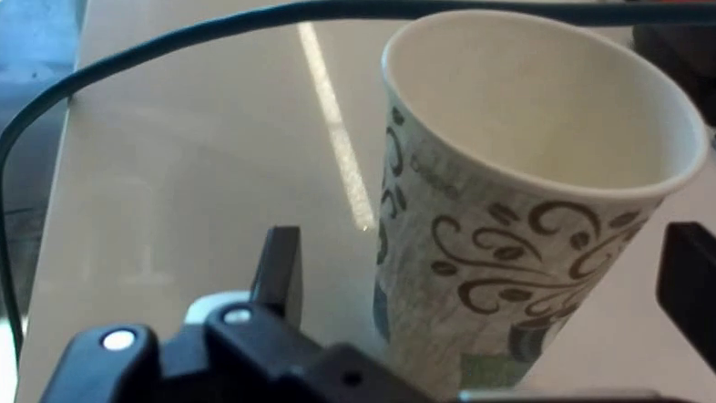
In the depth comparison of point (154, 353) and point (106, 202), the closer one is point (154, 353).
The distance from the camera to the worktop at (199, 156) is 31.5 centimeters.
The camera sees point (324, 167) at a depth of 32.1 centimeters.
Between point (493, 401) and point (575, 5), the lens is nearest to point (493, 401).
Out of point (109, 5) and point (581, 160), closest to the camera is point (581, 160).
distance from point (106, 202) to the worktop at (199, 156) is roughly 5.0 centimeters
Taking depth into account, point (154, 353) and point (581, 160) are 14.3 centimeters apart.
